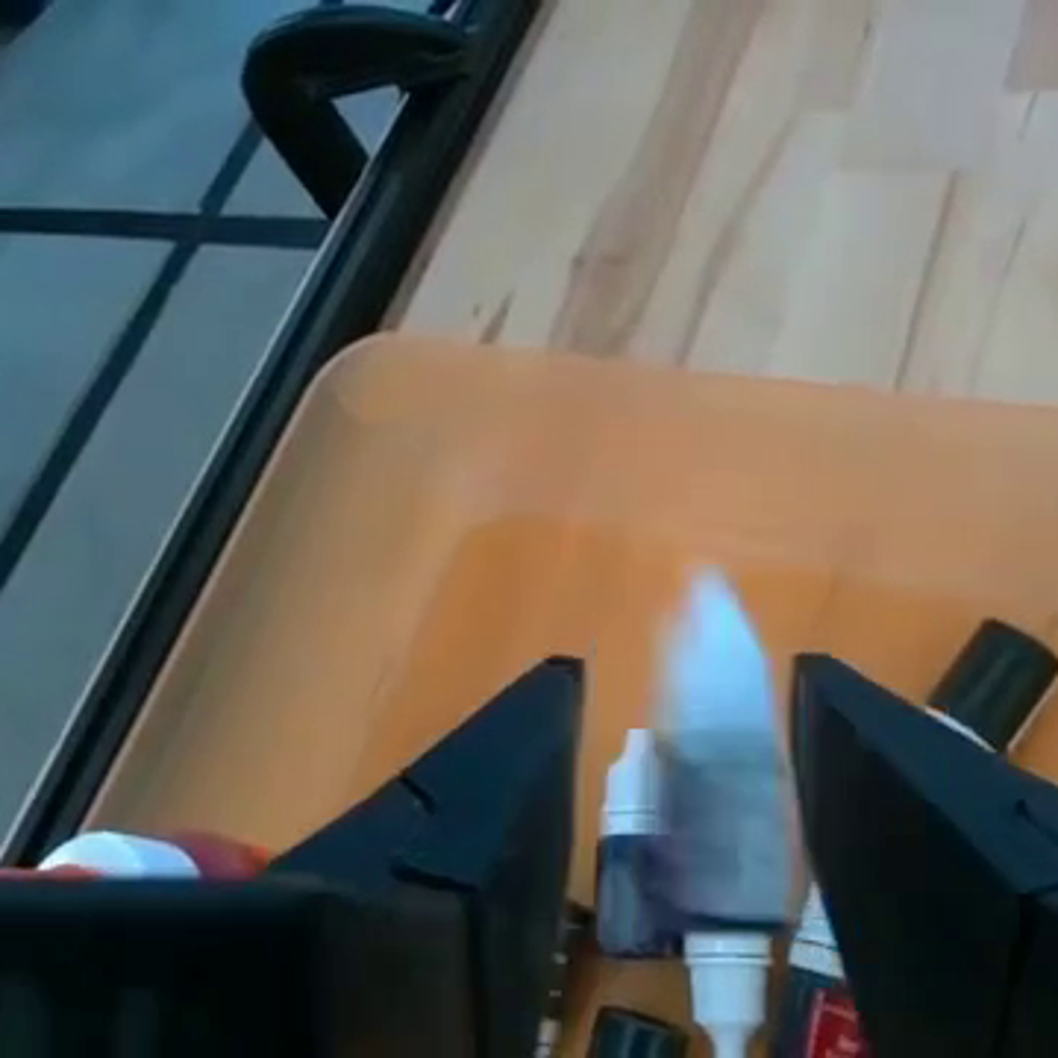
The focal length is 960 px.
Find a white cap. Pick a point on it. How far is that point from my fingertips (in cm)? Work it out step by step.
Where the fingertips would meet: at (690, 704), depth ≈ 11.0 cm
White cap: at (724, 956), depth ≈ 18.3 cm
Ahead = object depth - fingertip depth = 18.3 - 11.0 = 7.3 cm
Right of the fingertips ≈ 1.3 cm
Down from the fingertips ≈ 6.2 cm
Straight-line distance = √(ahead² + right² + down²) = √(7.3² + 1.3² + 6.2²) = 9.7 cm
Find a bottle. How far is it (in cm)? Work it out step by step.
Pixel: (633, 924)
Edges: (636, 730), (636, 956)
Apparent span = 956 - 730 = 226 px
True span ≈ 4.7 cm
Depth = focal length · true span / apparent span = 960 · 4.7 / 226 = 20.0 cm
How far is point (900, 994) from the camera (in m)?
0.075
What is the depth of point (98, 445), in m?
1.652
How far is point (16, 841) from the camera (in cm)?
25.7
